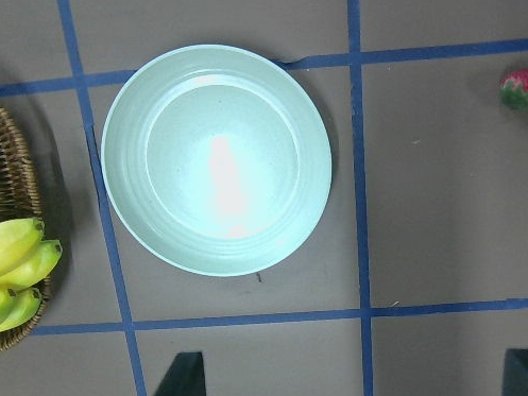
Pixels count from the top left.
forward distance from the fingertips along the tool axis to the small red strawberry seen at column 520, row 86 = 267 millimetres
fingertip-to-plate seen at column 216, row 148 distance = 319 millimetres
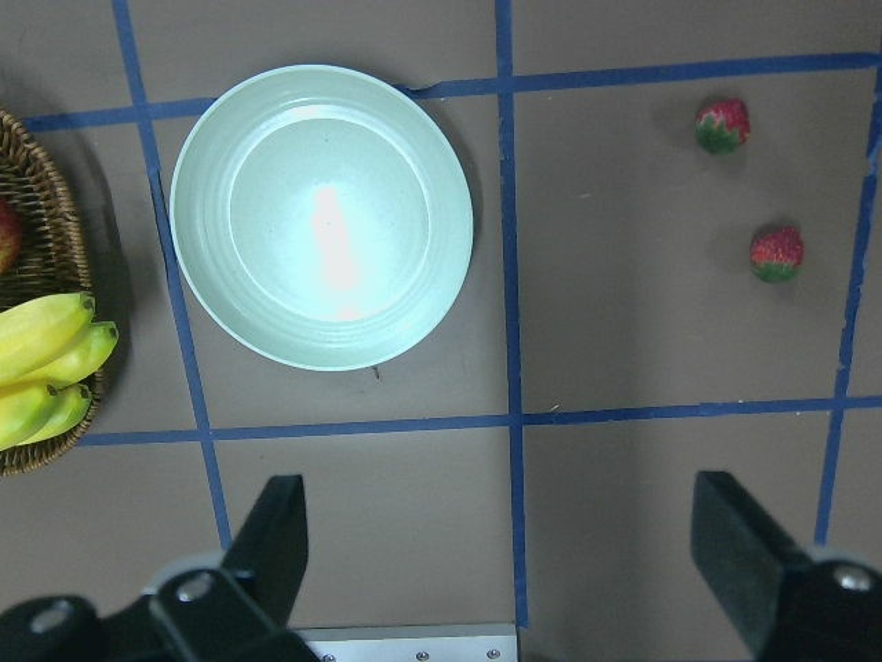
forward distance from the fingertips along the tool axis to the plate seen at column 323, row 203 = 289 millimetres
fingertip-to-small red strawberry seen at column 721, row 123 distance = 320 millimetres
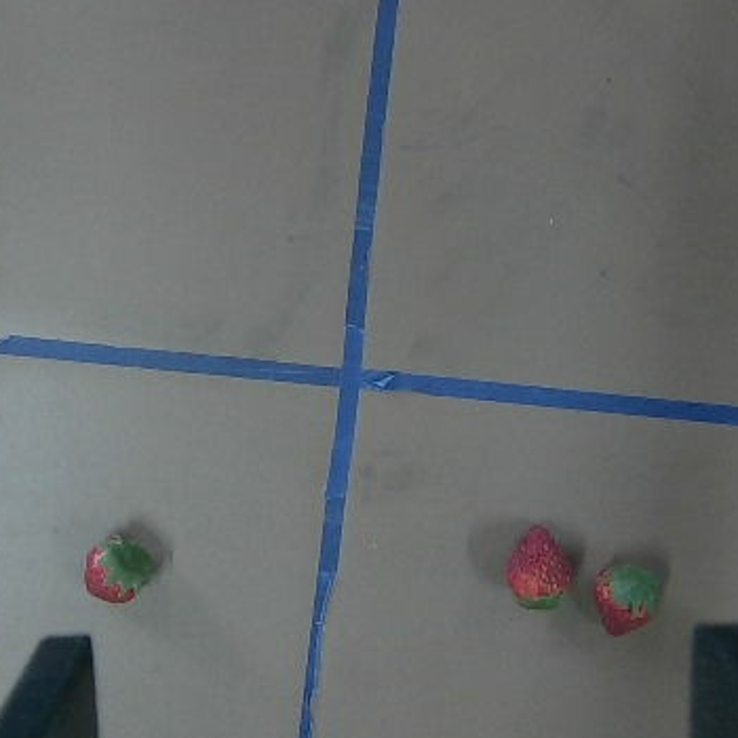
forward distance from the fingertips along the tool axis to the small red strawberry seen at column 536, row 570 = 313 millimetres
